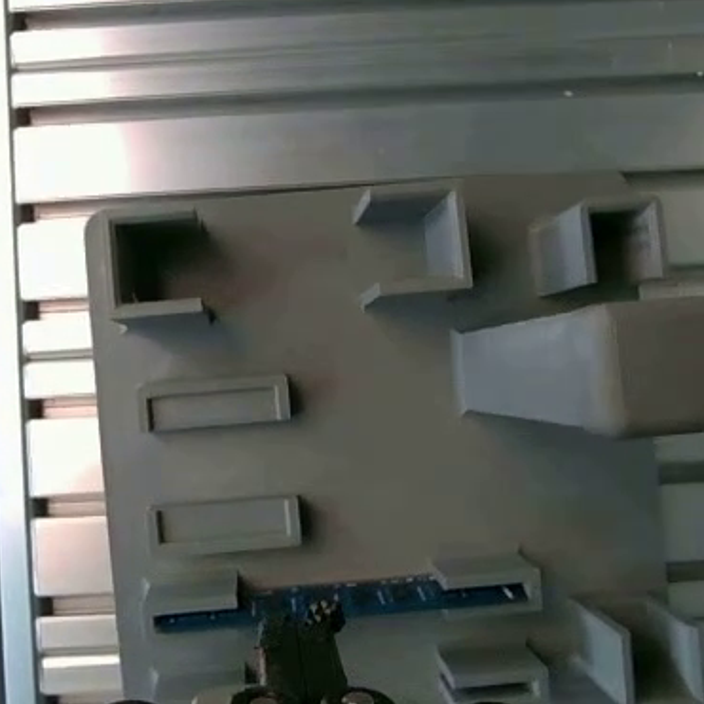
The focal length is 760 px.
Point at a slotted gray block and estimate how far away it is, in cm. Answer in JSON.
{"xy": [621, 370], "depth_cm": 15.7}
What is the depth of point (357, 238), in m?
0.296
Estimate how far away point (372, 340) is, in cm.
29.5
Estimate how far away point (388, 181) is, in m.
0.304
